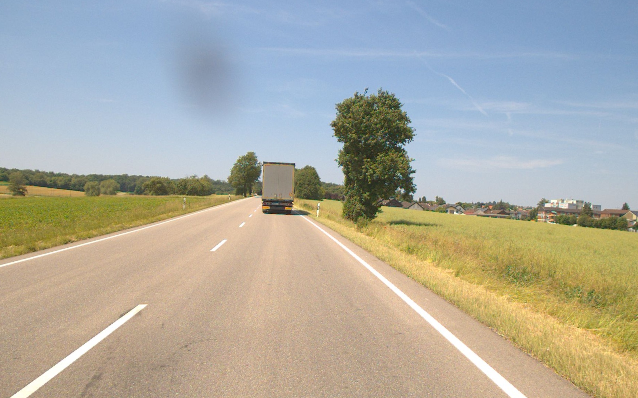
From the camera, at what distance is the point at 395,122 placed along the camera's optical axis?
4239 cm

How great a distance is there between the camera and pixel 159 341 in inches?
246

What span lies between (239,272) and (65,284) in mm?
3296

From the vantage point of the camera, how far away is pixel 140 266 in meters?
12.6

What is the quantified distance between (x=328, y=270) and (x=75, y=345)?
6.96 m

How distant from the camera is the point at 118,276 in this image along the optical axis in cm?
1106

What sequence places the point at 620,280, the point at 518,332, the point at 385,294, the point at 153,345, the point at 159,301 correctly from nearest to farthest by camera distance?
the point at 153,345
the point at 518,332
the point at 159,301
the point at 385,294
the point at 620,280

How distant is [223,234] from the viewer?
22.8 metres

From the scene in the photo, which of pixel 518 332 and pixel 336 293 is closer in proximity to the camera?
pixel 518 332

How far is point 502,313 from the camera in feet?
25.3

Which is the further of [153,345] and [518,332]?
[518,332]

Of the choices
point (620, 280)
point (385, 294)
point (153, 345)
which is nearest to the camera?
point (153, 345)

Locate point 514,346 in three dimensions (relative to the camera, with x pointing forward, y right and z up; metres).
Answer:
(6.16, 2.02, -1.46)

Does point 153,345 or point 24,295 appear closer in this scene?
point 153,345

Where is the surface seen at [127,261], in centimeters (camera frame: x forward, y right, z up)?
(1335, -431, -136)

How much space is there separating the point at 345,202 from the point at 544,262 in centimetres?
2847

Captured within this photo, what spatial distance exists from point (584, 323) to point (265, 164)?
127 feet

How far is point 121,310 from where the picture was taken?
7917 mm

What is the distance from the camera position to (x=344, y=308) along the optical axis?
8.24 meters

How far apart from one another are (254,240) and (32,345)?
14.0 m

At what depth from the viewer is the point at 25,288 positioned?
9520 millimetres

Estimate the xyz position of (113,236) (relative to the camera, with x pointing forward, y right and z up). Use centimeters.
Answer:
(2034, -705, -123)

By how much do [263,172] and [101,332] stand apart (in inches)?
1565
